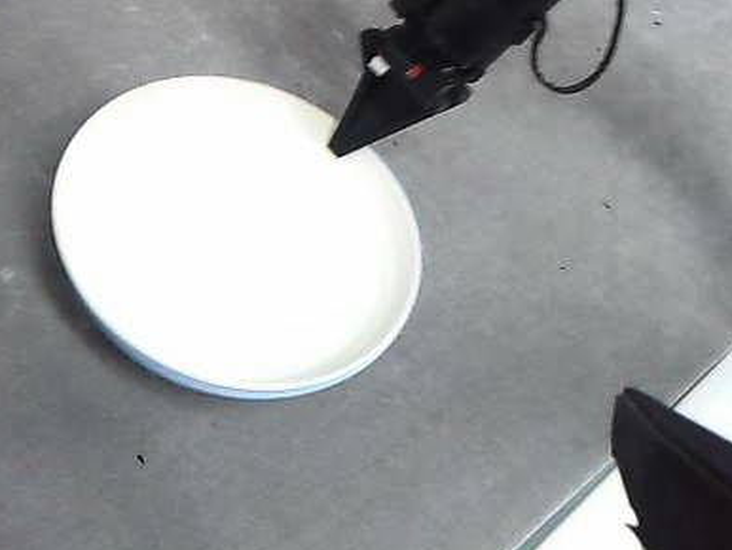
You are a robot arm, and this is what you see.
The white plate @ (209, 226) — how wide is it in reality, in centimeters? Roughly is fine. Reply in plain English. Around 22cm across.
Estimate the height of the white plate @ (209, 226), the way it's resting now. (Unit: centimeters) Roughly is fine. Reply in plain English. I'd say 5cm.
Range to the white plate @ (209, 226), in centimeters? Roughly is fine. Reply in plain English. 52cm or so.
